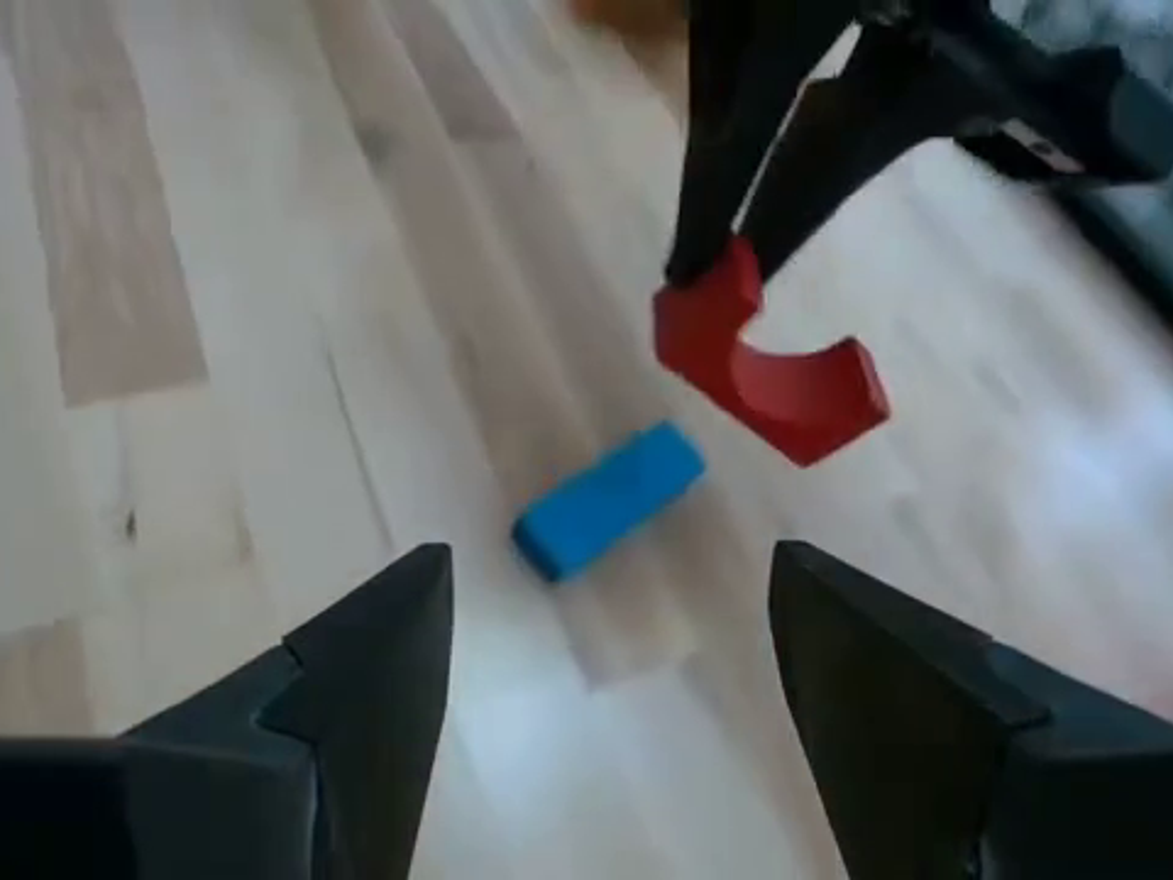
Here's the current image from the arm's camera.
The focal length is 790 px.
Someone directly behind the camera, looking where it looks, wants to face the red arched block at (807, 399). Should they turn right or left?
A) right
B) left
Answer: A
If I pad the canvas so the red arched block at (807, 399) ends up centred, which side needs the extra padding, left or right?
A) left
B) right
Answer: B
